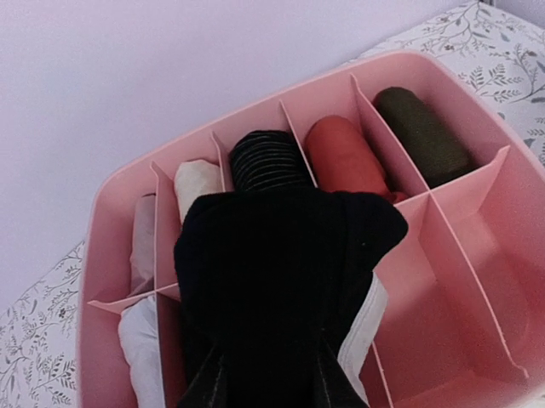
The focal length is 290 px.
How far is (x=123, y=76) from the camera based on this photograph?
0.246m

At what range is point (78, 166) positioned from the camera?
0.917ft

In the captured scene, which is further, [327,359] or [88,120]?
[88,120]

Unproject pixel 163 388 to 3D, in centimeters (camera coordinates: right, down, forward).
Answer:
(-6.3, 11.2, 13.8)

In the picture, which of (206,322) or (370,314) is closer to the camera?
(206,322)

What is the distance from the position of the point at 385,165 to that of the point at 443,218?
0.079 meters

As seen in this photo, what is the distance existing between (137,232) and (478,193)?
262 mm

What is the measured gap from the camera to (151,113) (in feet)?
0.938

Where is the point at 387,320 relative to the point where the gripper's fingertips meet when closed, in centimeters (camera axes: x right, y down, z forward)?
(7.9, 3.0, 8.1)

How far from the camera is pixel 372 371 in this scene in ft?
0.375

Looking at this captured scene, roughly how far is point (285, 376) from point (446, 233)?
117mm

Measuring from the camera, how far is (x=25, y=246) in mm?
297

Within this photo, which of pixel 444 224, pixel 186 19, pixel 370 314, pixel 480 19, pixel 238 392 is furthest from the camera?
pixel 480 19

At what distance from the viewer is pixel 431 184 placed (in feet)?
0.536

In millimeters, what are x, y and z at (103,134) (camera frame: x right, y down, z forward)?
(-180, -71, 274)

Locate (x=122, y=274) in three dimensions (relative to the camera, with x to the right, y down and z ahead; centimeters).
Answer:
(-12.5, 6.3, 21.8)

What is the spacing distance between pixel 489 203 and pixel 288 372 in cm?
18.5

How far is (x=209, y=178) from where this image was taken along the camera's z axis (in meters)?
0.218

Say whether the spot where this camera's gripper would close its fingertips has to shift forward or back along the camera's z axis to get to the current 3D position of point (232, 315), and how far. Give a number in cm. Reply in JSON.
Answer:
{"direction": "back", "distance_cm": 2.1}

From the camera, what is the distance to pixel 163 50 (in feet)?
0.813

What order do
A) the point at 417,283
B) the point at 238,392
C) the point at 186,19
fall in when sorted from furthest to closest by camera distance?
the point at 186,19 > the point at 417,283 > the point at 238,392

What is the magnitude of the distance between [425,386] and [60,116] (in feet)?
1.268

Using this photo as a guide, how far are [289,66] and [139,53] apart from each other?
0.566 ft

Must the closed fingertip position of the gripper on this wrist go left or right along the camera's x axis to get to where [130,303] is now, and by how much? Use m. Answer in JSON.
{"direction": "left", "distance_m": 0.099}

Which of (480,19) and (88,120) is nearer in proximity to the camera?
(88,120)

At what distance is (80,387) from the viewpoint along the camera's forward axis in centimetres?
13.2

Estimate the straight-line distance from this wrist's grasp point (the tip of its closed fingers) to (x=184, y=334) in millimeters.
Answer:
98
